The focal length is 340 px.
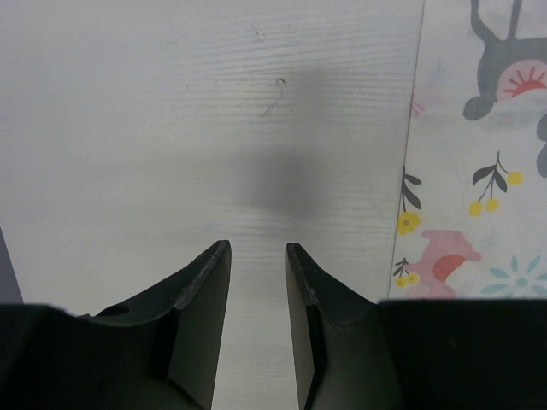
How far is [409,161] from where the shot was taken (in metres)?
0.183

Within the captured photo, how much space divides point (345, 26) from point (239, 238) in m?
0.131

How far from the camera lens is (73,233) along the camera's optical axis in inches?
8.66

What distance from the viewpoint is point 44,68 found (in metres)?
0.189

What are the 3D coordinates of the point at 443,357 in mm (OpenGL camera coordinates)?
(16, -14, -31)

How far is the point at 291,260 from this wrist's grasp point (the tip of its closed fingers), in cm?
2.8

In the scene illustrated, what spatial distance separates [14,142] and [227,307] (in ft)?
0.557

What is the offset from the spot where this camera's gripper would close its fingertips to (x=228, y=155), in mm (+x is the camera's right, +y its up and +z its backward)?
(-18, 48, -43)

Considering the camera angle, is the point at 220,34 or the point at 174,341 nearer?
the point at 174,341

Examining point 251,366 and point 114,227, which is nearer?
point 114,227

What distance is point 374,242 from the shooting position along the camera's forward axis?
0.199 meters

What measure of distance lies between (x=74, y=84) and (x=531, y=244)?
0.910 feet

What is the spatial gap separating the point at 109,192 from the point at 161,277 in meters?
0.064

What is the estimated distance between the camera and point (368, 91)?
0.174 metres

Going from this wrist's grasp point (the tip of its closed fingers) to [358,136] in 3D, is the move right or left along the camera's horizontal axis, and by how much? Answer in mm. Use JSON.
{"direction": "right", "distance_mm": 54}

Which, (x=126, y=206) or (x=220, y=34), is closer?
(x=220, y=34)

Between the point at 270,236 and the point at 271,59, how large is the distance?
10.0 centimetres

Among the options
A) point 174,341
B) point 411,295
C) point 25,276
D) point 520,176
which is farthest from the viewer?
point 25,276

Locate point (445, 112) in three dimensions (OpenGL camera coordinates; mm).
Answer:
(92, 51, -173)

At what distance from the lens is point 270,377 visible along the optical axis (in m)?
0.240

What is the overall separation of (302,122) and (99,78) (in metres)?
0.117

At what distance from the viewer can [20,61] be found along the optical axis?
0.619ft

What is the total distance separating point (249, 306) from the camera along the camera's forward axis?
223mm

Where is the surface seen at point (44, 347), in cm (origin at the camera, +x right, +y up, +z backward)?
(-2.4, -1.5, -3.5)

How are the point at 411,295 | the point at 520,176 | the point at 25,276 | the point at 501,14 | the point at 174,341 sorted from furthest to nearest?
1. the point at 25,276
2. the point at 411,295
3. the point at 520,176
4. the point at 501,14
5. the point at 174,341

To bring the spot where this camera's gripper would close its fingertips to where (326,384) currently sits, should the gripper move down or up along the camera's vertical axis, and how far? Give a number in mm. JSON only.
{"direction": "down", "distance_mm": 17}

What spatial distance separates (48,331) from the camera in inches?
1.41
